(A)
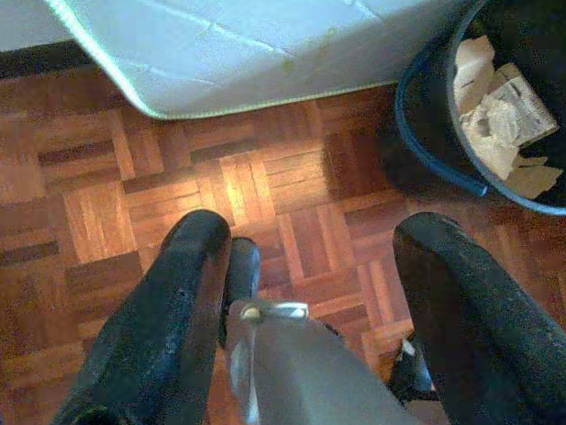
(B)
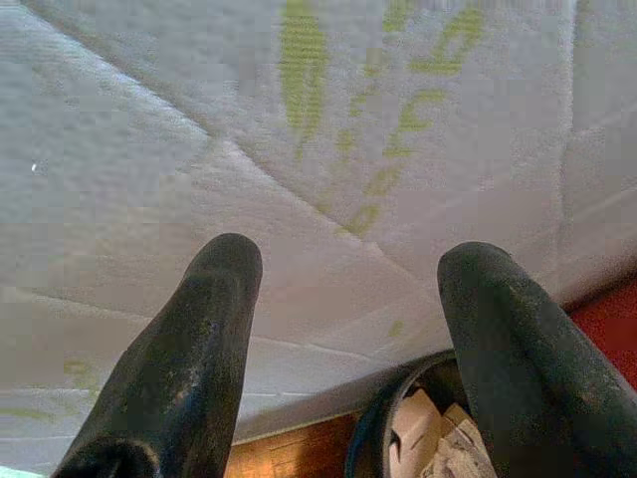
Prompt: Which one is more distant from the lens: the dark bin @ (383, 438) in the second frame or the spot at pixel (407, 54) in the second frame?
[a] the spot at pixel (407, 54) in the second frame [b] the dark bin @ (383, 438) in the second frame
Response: b

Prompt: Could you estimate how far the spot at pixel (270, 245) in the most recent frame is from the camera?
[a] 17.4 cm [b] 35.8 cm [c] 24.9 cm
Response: a

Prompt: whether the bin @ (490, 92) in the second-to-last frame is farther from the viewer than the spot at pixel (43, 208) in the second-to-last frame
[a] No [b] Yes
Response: a

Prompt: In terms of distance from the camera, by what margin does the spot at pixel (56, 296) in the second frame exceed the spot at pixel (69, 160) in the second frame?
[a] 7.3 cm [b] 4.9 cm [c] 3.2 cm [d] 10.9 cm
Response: b

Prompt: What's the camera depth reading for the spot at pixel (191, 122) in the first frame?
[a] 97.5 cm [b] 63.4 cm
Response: b

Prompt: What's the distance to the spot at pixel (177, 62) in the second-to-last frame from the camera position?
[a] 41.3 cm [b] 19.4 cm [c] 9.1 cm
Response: a

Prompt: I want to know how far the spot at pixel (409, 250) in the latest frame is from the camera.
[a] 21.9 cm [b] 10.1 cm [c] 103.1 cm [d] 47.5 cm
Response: a

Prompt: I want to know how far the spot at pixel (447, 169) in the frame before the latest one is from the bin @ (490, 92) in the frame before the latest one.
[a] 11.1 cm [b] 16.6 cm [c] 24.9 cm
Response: b

